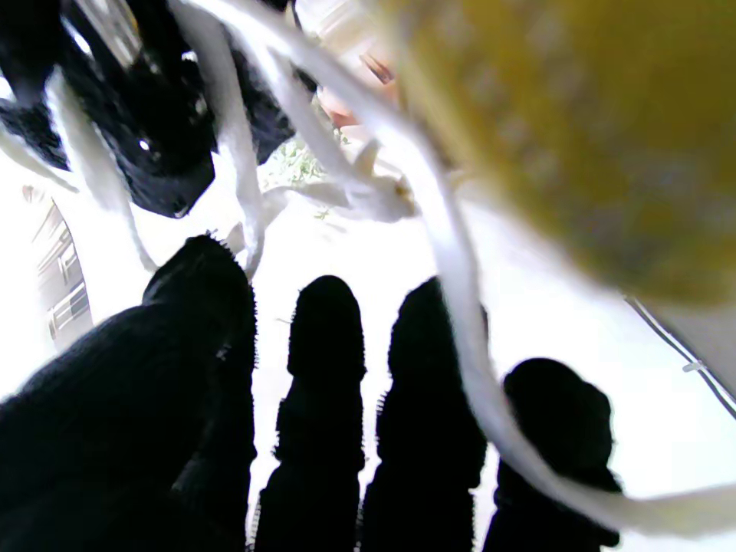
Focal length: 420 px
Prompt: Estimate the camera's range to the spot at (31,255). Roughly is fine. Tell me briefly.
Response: Roughly 0.67 meters.

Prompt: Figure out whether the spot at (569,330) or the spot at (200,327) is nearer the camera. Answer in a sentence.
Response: I'd say the spot at (200,327).

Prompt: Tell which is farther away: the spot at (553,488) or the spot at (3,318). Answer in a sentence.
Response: It's the spot at (3,318).

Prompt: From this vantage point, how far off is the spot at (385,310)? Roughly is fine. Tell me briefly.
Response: Somewhere near 0.46 meters.

